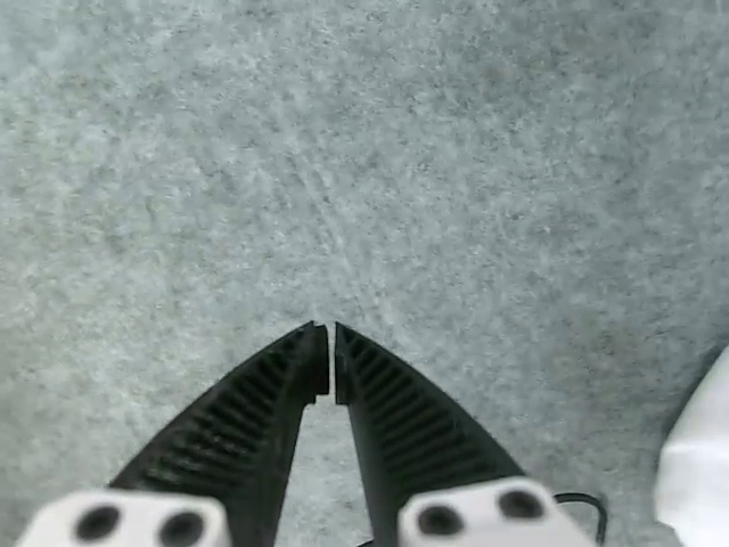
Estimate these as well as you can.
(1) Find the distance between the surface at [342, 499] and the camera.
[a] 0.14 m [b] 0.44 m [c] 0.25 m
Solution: [c]
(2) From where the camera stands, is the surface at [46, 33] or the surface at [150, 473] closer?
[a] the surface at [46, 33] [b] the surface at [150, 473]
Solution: [b]
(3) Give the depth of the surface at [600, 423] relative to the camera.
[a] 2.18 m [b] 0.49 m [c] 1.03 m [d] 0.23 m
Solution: [d]
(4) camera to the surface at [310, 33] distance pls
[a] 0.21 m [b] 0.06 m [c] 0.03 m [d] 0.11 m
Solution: [a]
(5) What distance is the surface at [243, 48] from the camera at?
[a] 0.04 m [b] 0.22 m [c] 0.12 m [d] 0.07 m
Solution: [b]
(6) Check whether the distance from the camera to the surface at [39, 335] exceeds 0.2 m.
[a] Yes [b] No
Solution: [a]
